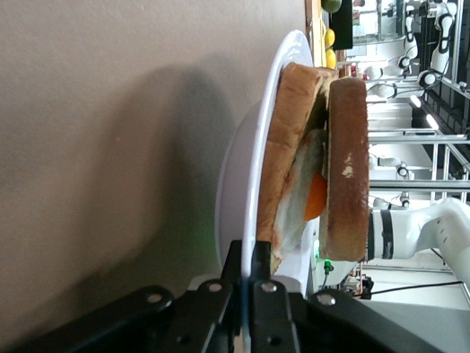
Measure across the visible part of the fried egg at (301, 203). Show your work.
Real size ≈ 6.7 cm
Endpoints: (287, 253), (324, 130)
Size in pixels = sqrt((324 - 287)^2 + (253 - 130)^2) = 128 px
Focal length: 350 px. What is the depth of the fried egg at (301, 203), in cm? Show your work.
Distance from the camera = focal length * real size / size in pixels = 350 * 6.7 / 128 = 18.3 cm
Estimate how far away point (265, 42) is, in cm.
41.4
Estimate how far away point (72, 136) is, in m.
0.12
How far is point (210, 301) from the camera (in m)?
0.11
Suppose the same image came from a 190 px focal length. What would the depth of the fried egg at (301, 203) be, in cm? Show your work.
Distance from the camera = focal length * real size / size in pixels = 190 * 6.7 / 128 = 9.9 cm
